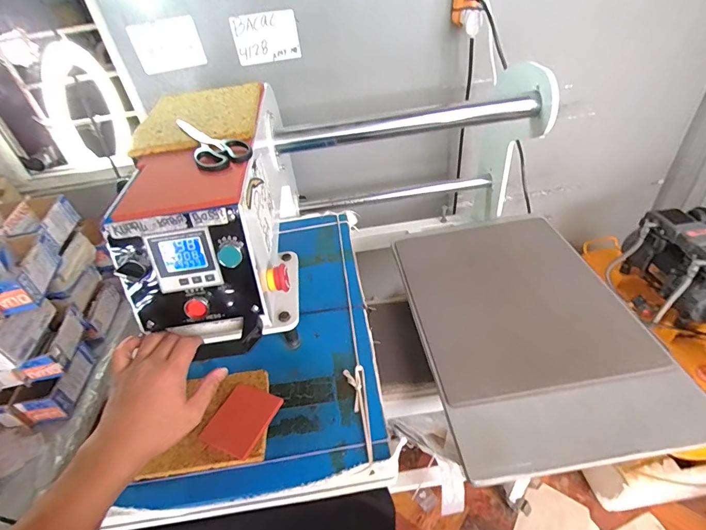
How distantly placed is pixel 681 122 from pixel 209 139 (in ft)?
5.199

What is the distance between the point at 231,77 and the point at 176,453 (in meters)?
0.931

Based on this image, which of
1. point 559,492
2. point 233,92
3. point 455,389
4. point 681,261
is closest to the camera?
point 233,92

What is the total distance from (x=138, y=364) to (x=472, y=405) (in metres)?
0.508

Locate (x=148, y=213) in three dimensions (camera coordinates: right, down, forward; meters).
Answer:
(-0.228, -0.057, 0.430)

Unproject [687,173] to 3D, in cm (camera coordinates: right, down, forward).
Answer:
(122.1, -33.5, 140.5)

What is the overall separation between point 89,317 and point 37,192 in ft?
1.604

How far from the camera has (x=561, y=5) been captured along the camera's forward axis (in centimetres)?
104.0

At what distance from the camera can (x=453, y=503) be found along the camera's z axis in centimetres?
107.8

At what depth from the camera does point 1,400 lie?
0.846m

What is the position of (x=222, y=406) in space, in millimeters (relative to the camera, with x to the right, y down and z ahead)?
(-194, 211, 574)

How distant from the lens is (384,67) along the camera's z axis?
3.641 feet

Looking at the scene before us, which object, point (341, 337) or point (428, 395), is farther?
point (428, 395)

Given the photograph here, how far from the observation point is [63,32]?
1086 millimetres

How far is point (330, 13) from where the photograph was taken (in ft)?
3.224

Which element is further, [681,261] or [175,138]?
[681,261]

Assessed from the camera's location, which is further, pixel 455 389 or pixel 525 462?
pixel 455 389

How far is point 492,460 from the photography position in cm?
57.7

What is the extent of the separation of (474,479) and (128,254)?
1.833 ft

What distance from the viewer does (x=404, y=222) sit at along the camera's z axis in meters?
1.357

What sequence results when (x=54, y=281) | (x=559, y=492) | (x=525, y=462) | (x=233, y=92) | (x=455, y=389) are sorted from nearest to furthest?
(x=525, y=462) < (x=233, y=92) < (x=455, y=389) < (x=54, y=281) < (x=559, y=492)

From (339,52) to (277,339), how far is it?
0.831 metres

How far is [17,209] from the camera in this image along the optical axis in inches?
36.99
